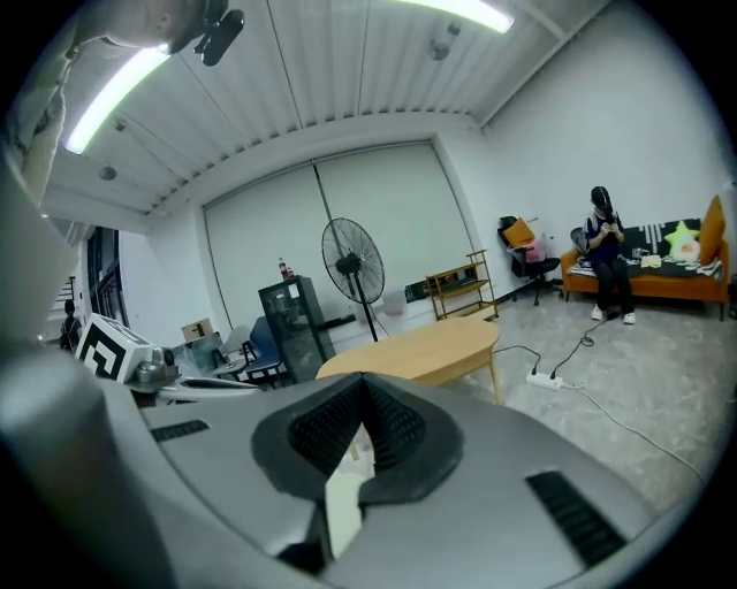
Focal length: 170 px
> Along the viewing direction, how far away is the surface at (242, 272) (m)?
Approximately 1.988 m.
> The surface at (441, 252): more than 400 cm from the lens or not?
No.
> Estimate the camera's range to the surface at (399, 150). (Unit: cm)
It's 202.0 cm away.
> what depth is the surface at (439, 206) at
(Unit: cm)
The depth is 209.4 cm.
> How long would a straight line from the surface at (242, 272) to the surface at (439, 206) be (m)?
Around 2.728 m, point to point.
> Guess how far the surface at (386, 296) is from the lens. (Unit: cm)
177.3 cm, roughly.
